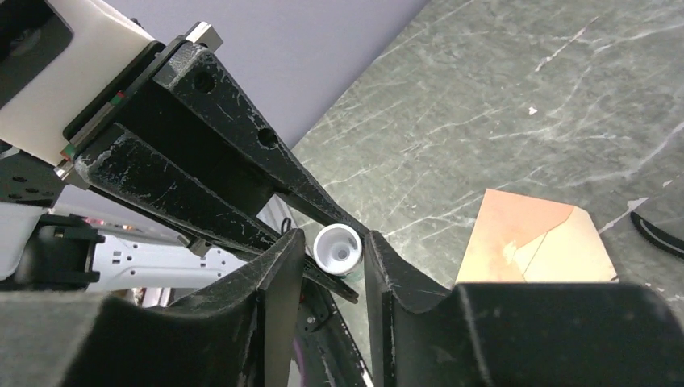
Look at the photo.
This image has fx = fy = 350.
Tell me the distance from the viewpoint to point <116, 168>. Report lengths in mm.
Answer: 118 mm
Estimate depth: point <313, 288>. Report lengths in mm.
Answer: 629 mm
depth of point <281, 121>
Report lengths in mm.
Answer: 746 mm
